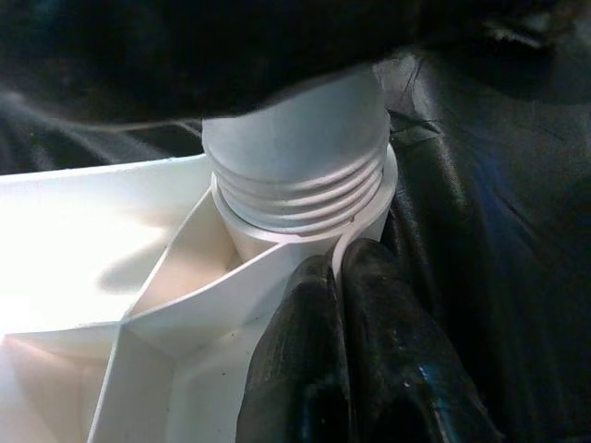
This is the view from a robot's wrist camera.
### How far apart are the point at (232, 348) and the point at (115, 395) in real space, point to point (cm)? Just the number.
3.6

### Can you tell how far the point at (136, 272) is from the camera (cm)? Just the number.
15.1

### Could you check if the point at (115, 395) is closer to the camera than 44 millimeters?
No.

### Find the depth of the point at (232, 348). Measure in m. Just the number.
0.120

